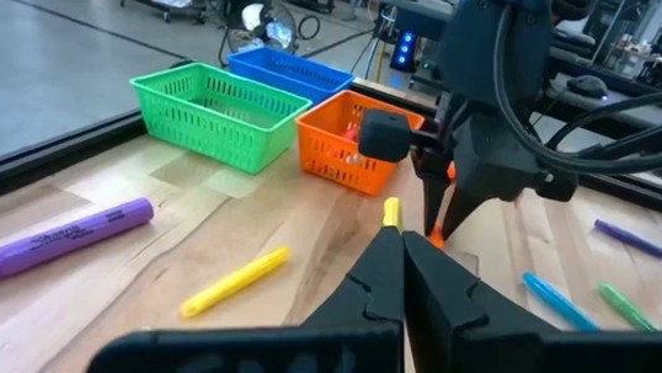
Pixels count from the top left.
Input: In the camera image, which way should you not move to go from the yellow marker near [262, 265] toward the blue marker near [560, 304], left or right?
Output: left
Input: To approach the yellow marker near [262, 265] from the side facing the blue marker near [560, 304], do I come in from the left or right, in the camera view?
Output: right
